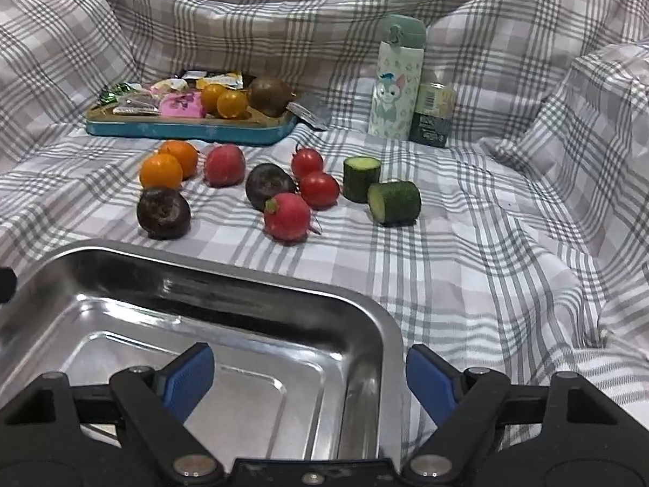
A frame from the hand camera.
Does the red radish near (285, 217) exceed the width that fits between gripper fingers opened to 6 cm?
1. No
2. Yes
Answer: 1. No
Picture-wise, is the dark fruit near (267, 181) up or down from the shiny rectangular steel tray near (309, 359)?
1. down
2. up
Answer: 2. up
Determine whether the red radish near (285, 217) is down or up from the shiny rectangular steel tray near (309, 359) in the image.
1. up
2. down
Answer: 1. up
